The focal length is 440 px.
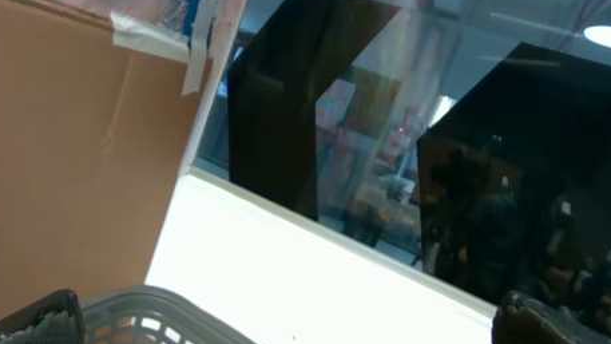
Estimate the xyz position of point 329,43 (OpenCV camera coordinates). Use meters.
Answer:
(0.046, -0.252, 0.851)

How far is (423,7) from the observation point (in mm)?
794

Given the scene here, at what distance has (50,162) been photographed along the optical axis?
1.944 feet

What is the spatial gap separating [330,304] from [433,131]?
367 millimetres

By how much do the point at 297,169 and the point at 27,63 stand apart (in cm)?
50.6

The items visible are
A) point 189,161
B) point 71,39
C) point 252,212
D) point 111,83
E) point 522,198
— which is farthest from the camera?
point 189,161

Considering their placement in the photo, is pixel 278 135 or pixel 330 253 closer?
pixel 330 253

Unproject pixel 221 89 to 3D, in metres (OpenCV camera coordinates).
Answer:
(-0.182, -0.179, 0.924)

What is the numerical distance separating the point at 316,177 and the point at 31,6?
1.801ft

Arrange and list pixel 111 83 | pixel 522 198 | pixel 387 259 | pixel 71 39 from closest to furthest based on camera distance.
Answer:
pixel 71 39
pixel 111 83
pixel 522 198
pixel 387 259

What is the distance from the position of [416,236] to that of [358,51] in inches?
14.27

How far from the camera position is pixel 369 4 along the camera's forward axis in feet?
2.705

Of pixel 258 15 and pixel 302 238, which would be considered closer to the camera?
pixel 302 238

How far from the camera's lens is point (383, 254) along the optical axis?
2.694 feet

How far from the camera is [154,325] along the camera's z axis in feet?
1.947

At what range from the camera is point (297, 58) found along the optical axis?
0.873 meters

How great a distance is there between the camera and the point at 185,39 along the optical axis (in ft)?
2.491

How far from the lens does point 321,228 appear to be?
84.9 centimetres

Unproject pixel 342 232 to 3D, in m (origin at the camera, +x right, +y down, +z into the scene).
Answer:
(0.071, 0.116, 0.848)

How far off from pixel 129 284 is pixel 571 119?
34.34 inches

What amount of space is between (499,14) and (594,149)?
0.893ft

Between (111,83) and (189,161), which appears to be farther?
(189,161)

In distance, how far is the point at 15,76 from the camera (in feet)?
1.646
